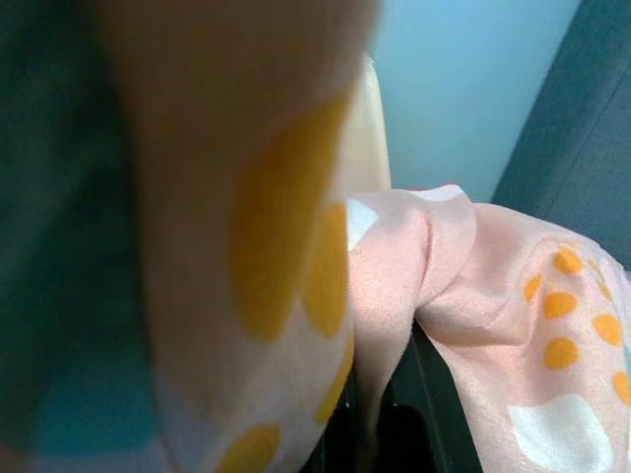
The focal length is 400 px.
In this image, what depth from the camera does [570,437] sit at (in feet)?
0.28

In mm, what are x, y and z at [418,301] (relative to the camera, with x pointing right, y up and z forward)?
(22, -15, 88)

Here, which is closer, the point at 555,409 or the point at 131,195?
the point at 131,195

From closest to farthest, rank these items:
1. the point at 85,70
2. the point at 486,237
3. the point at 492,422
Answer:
the point at 85,70, the point at 492,422, the point at 486,237

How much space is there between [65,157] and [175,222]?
1.9 cm

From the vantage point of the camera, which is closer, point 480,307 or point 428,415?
point 428,415

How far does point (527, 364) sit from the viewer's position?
0.10 meters

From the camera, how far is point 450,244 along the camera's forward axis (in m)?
0.09

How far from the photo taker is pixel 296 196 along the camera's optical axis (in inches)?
2.72

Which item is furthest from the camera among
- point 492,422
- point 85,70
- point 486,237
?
point 486,237

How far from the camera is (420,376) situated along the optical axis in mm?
68

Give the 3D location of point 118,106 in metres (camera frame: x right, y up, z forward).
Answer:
(-0.031, 0.019, 0.062)

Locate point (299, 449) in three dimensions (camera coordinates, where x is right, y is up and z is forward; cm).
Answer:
(-0.3, -3.6, 6.5)

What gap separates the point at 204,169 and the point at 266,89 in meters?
0.02

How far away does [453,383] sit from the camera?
6.8 centimetres

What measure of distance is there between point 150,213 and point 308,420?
0.04m

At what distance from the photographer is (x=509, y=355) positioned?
9.8cm

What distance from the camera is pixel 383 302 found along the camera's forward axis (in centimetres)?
8.0

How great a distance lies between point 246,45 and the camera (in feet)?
0.22

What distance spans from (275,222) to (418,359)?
3.6cm

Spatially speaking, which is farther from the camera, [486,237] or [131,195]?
[486,237]

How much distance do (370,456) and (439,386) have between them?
0.02 m
